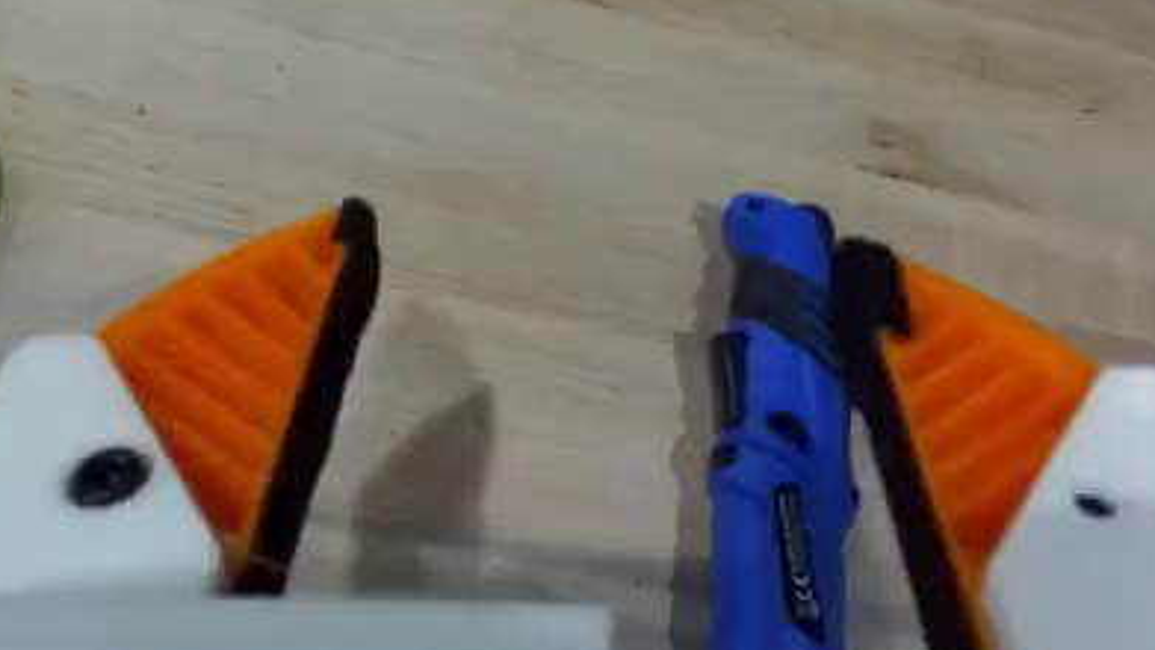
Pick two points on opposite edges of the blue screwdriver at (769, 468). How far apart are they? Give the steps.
Real span ≈ 4.8 cm
Edges: (710, 468), (849, 468)
Span in the image = 849 - 710 = 139 px
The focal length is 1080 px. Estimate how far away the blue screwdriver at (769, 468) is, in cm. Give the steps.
Distance = focal length × real span / span in the image = 1080 × 4.8 / 139 = 37.3 cm
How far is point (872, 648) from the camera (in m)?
0.39
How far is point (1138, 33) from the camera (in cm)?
50.1
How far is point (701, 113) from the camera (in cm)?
45.1
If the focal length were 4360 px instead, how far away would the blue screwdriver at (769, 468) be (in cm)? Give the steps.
Distance = focal length × real span / span in the image = 4360 × 4.8 / 139 = 150.6 cm
